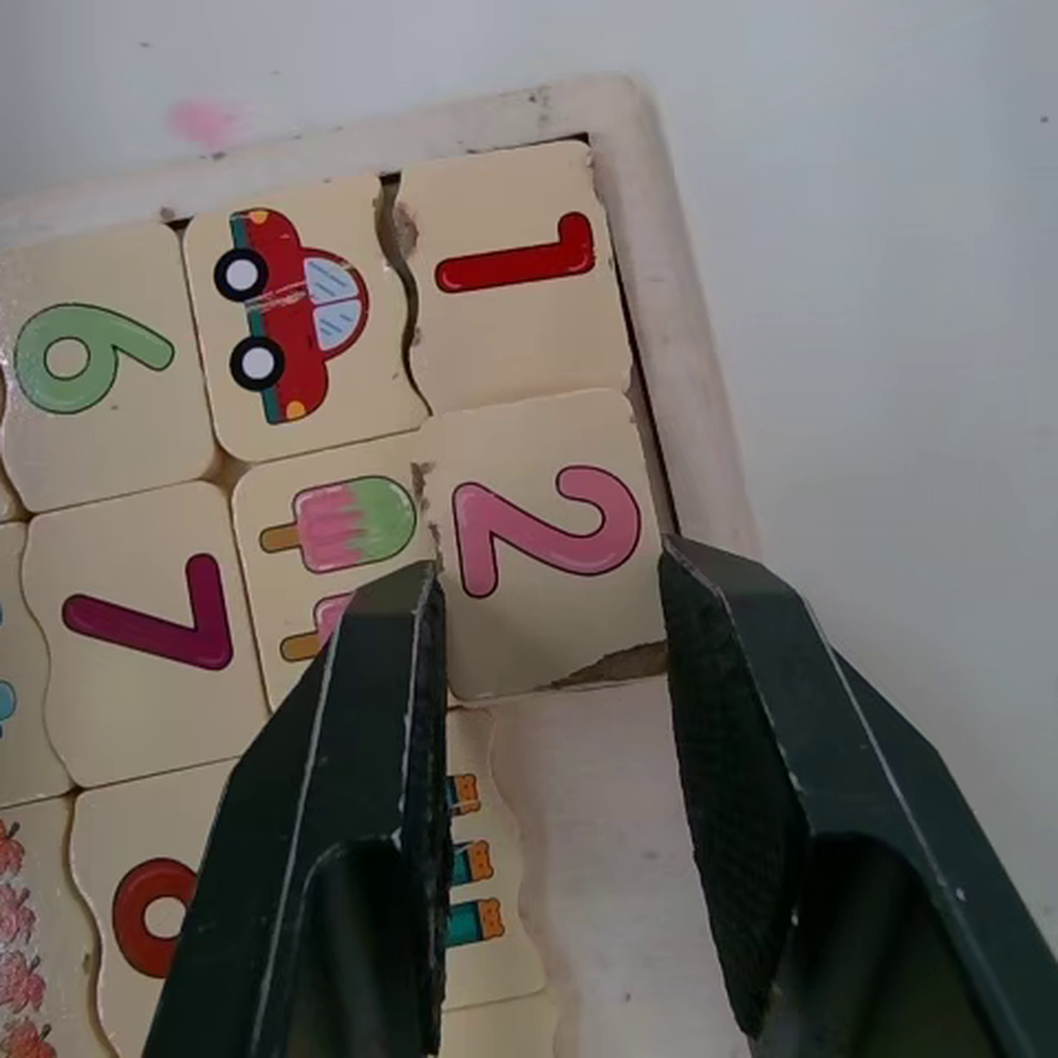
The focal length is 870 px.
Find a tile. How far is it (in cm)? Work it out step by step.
Position in the image: (89, 320)
Edge pixels: (70, 239), (117, 495)
Apparent size = √((117 − 70)² + (495 − 239)²) = 260 px
True size ≈ 3.5 cm
Depth = focal length × true size ÷ apparent size = 870 × 3.5 ÷ 260 = 11.7 cm
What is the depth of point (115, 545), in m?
0.111
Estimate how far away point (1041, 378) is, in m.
0.110
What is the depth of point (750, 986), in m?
0.070
